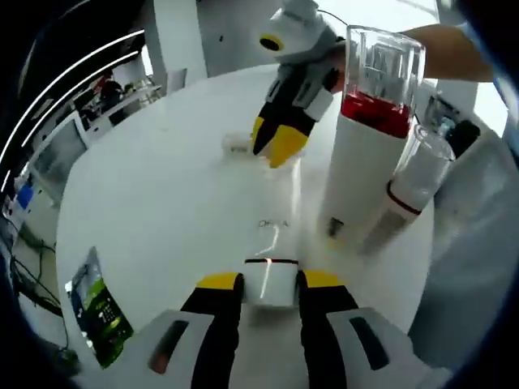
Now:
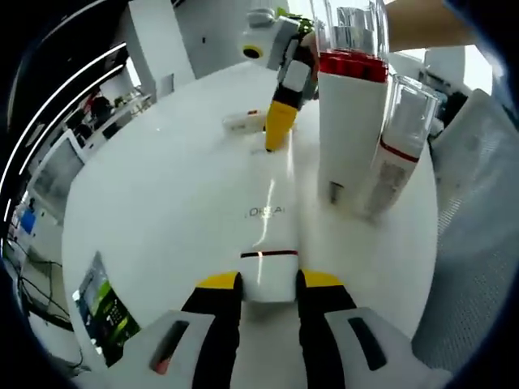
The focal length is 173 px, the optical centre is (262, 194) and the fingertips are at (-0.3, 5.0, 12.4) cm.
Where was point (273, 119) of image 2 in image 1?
[281, 143]
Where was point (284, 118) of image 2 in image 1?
[292, 144]
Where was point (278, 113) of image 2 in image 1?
[288, 137]
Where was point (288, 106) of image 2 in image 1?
[299, 133]
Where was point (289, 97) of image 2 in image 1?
[304, 124]
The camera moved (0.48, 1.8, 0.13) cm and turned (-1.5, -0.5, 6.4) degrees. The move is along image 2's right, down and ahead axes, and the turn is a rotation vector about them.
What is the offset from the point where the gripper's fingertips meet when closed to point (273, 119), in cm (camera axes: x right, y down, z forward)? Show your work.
Match in image 1: (281, 143)
Lens distortion: too large to triangulate
Estimated depth ≈ 15.6 cm
Right of the camera ≈ 1.1 cm
Down from the camera ≈ -7.3 cm
Offset = (right, down, depth) − fingertips = (1.1, -7.3, 15.6) − (-0.3, 5.0, 12.4) = (1.4, -12.3, 3.2) cm
Is that point where the fingertips would close? no
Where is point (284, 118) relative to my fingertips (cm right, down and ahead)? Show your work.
Match in image 1: (292, 144)
Lens distortion: too large to triangulate
Estimated depth ≈ 15.5 cm
Right of the camera ≈ 2.1 cm
Down from the camera ≈ -7.3 cm
Offset = (right, down, depth) − fingertips = (2.1, -7.3, 15.5) − (-0.3, 5.0, 12.4) = (2.4, -12.3, 3.1) cm
Is that point where the fingertips would close? no
